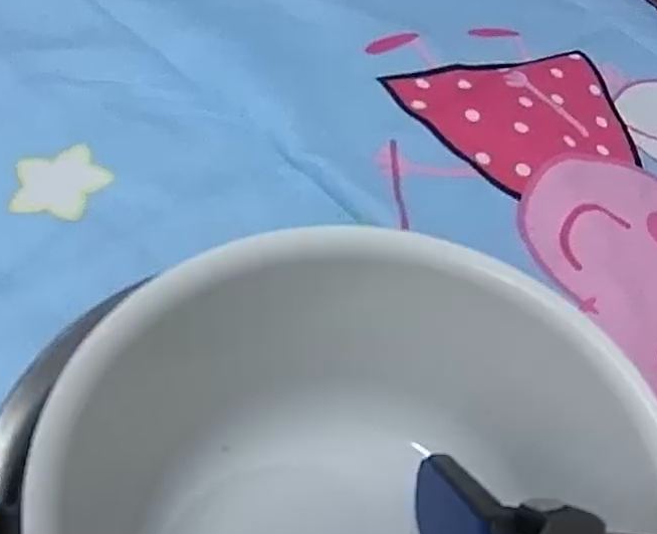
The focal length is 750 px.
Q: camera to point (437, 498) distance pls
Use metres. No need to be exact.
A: 0.14
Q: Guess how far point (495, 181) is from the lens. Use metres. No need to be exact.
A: 0.30
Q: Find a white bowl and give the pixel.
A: (309, 425)
